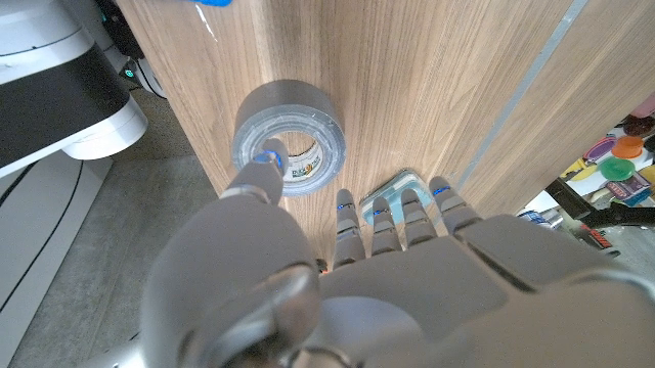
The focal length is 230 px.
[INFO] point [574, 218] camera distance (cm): 54.8
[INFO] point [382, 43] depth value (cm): 24.6
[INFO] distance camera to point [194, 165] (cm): 121.5
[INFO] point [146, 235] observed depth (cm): 102.5
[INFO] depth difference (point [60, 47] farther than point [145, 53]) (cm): 11.7
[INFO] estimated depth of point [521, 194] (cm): 55.6
